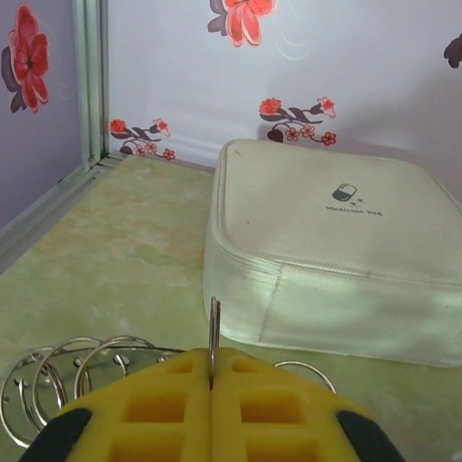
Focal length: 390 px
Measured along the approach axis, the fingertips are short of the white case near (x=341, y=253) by 19.0 cm.
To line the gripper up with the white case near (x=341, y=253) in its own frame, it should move 10.1 cm to the right and 9.9 cm down.
